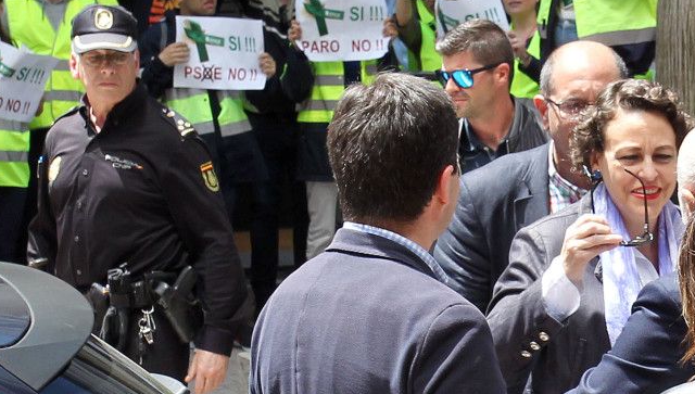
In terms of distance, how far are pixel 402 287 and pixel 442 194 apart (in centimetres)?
22

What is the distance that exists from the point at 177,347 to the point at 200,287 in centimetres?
21

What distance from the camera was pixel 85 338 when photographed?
3.15 m

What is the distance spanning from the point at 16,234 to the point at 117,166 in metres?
3.29

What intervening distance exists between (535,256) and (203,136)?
15.7 ft

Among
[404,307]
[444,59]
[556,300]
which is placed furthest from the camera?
[444,59]

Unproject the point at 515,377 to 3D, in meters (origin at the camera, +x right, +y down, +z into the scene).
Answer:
(0.37, 0.39, 3.41)

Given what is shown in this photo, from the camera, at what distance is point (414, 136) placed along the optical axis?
2.61 metres

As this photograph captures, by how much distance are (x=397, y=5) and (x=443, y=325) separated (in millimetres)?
6119

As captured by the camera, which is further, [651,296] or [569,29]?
[569,29]

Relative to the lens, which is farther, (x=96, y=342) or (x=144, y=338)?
(x=144, y=338)

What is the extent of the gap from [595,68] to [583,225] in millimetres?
1066

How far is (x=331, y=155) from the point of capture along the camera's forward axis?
2.71 m

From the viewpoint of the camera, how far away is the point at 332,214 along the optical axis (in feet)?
27.8

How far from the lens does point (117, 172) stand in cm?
488

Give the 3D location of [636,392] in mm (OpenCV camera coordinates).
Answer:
(543, 367, 2927)

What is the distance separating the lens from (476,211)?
3990 mm

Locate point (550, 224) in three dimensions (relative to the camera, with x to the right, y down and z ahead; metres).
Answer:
(0.46, 0.06, 3.54)

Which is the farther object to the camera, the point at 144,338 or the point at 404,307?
the point at 144,338

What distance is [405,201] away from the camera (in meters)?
2.62

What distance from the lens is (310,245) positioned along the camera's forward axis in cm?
865

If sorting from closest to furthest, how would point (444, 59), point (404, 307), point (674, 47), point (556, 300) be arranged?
point (404, 307), point (556, 300), point (444, 59), point (674, 47)

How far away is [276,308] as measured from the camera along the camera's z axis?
267cm
